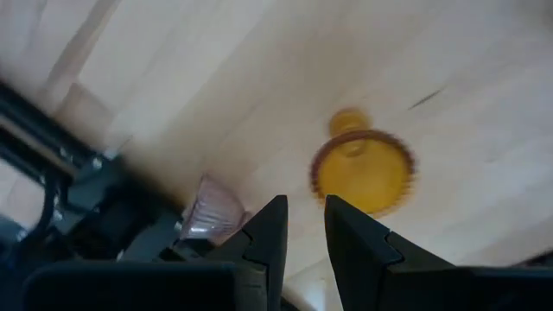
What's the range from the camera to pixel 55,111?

28.8 centimeters

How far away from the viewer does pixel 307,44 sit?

23.1 centimeters

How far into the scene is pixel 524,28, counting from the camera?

20.8 centimeters

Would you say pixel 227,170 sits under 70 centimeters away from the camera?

yes

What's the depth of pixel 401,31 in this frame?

21.8 centimeters

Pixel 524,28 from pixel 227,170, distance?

27.8 centimeters

